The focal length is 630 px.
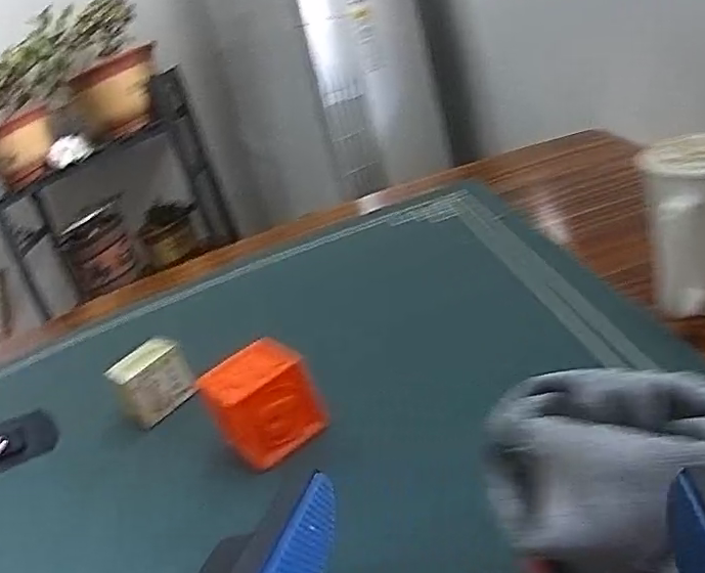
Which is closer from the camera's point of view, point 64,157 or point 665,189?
point 665,189

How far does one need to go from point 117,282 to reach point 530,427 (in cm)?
167.3

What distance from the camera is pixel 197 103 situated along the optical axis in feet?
5.986

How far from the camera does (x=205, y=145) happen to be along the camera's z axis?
6.130 ft

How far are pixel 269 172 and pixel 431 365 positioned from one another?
130.9cm

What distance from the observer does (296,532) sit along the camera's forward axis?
0.100 meters

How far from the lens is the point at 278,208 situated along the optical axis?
1687mm

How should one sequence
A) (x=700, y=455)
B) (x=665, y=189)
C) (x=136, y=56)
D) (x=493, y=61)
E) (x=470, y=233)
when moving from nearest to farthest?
1. (x=700, y=455)
2. (x=665, y=189)
3. (x=470, y=233)
4. (x=493, y=61)
5. (x=136, y=56)

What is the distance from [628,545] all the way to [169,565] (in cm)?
27.5

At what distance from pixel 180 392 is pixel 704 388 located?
0.416m

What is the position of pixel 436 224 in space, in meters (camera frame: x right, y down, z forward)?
(0.087, -0.065, 0.653)

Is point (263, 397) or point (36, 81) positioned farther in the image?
point (36, 81)

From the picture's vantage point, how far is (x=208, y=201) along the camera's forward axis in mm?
1838

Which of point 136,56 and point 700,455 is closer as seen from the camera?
point 700,455

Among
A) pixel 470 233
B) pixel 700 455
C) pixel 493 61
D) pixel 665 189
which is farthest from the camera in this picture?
pixel 493 61

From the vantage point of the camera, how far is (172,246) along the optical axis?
67.63 inches

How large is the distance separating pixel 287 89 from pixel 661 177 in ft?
3.945

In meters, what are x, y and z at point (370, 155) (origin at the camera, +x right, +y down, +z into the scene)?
(0.036, -0.302, 1.435)

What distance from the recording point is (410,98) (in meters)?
1.461

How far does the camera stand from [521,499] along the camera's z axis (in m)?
0.168

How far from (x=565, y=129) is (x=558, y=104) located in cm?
4.4

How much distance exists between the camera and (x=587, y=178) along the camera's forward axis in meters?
0.653

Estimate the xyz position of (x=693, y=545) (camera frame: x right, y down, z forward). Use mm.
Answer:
(55, 43, 86)
